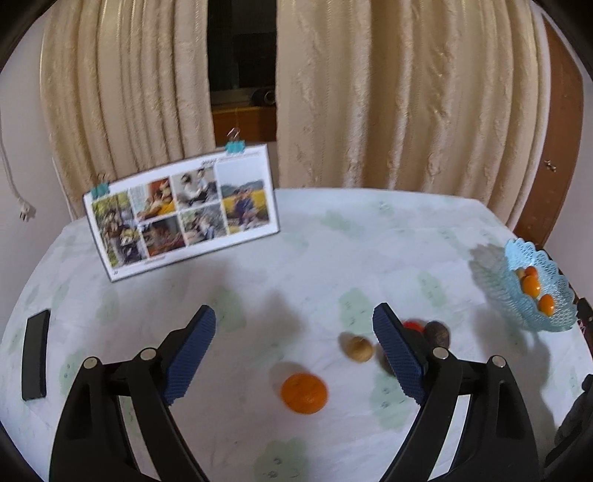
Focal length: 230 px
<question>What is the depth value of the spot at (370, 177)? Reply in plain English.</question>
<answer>The camera sees the spot at (370, 177) at a depth of 703mm.</answer>
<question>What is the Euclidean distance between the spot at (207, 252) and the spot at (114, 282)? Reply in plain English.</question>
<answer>The Euclidean distance from the spot at (207, 252) to the spot at (114, 282) measures 169mm.</answer>
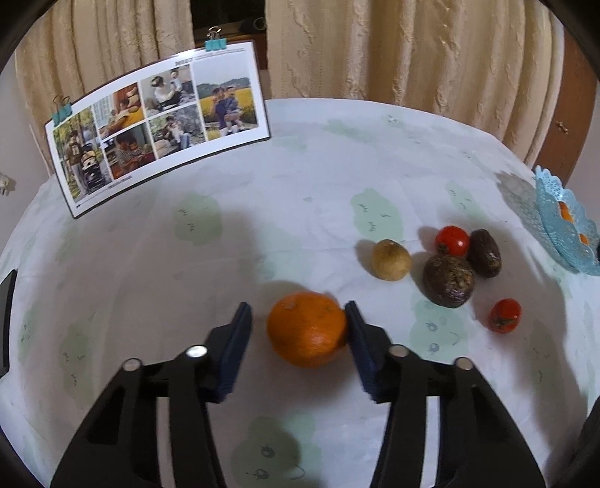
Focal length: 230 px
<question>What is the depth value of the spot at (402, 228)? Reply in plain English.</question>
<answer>The camera sees the spot at (402, 228) at a depth of 180mm.</answer>
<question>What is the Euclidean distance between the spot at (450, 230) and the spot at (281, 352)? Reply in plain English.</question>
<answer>The Euclidean distance from the spot at (450, 230) to the spot at (281, 352) measures 148mm.</answer>
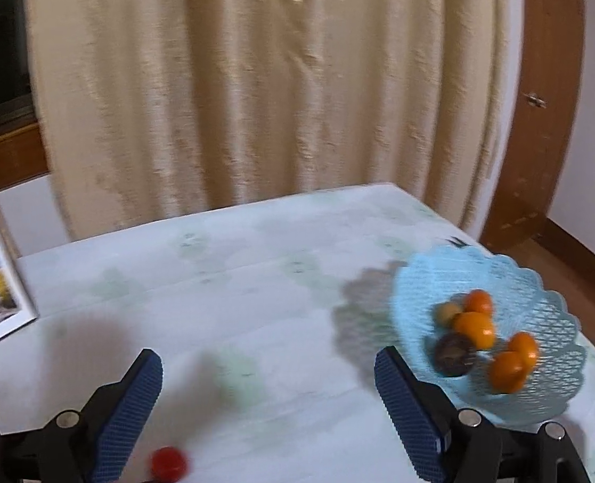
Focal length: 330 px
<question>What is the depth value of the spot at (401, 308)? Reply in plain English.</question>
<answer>The camera sees the spot at (401, 308) at a depth of 280mm.</answer>
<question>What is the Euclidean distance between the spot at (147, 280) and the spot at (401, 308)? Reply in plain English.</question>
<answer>The Euclidean distance from the spot at (147, 280) to the spot at (401, 308) measures 280mm.</answer>
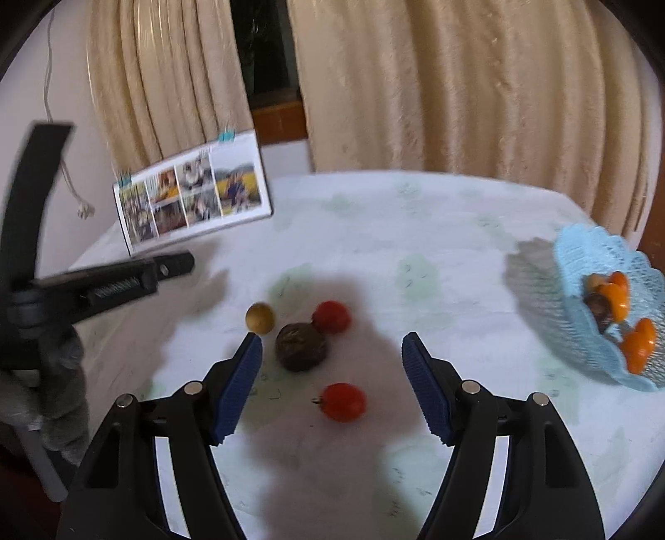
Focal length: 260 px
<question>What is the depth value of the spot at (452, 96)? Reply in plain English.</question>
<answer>The camera sees the spot at (452, 96) at a depth of 420mm.</answer>
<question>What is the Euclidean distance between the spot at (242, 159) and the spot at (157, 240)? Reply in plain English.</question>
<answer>The Euclidean distance from the spot at (242, 159) to the spot at (157, 240) measures 209mm.</answer>
